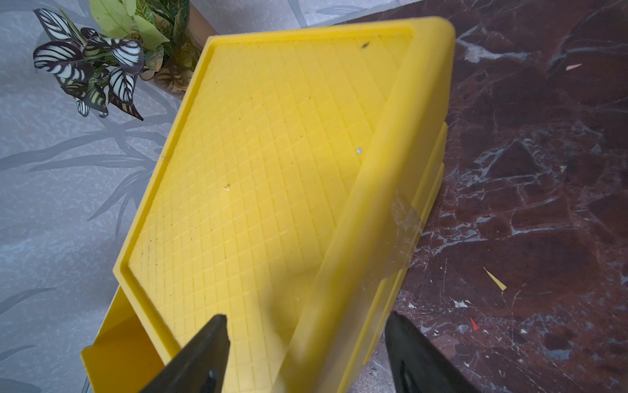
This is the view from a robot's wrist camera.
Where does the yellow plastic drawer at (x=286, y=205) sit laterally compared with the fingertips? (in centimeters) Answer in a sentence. The TCP must translate sideways to align with the yellow plastic drawer at (x=286, y=205), by 1.1 cm to the left.
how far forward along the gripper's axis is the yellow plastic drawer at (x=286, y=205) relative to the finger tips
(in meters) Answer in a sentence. The forward offset of the yellow plastic drawer at (x=286, y=205) from the gripper's fingertips along the tool axis is 0.037 m.
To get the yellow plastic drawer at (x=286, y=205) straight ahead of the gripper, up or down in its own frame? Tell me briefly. Shift up.
